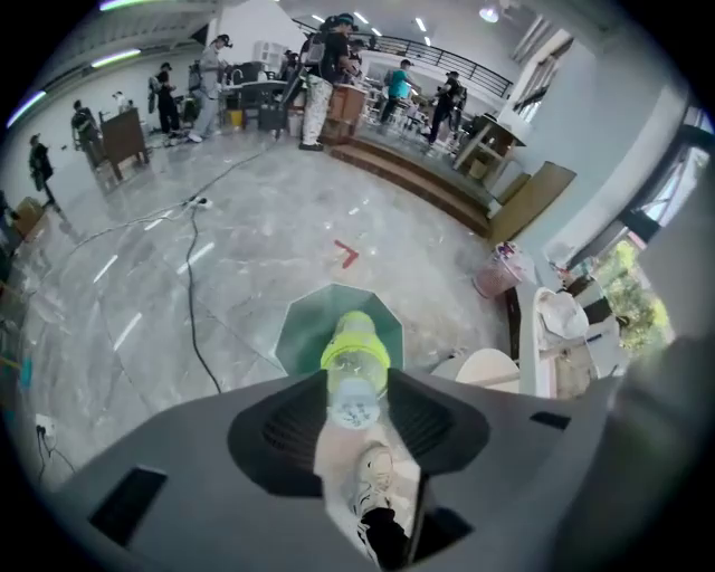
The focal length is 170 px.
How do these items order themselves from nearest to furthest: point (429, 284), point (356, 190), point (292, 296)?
point (292, 296) < point (429, 284) < point (356, 190)

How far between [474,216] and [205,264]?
2071 mm

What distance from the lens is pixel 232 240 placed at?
0.650 m

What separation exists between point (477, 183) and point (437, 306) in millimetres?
2178

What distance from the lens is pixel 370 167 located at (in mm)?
1423

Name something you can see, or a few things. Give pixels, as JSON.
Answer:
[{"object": "bin", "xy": [298, 326]}, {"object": "bottle", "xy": [356, 362]}]

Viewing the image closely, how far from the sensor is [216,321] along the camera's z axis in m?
0.466

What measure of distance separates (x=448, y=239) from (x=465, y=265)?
0.244m

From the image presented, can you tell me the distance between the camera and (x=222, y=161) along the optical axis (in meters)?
1.043

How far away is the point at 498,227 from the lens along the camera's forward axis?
1349 millimetres

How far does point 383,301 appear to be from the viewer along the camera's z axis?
2.279 feet

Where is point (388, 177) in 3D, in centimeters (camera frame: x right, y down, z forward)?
(28.5, -107.0, 143.1)

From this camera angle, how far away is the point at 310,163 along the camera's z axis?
4.171ft

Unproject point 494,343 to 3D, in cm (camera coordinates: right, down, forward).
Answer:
(73.5, 29.8, 74.5)

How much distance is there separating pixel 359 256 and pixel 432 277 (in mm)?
414

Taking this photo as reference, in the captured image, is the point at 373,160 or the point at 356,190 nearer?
the point at 356,190

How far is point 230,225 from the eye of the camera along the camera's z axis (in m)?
0.695

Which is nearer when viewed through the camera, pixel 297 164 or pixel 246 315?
pixel 246 315
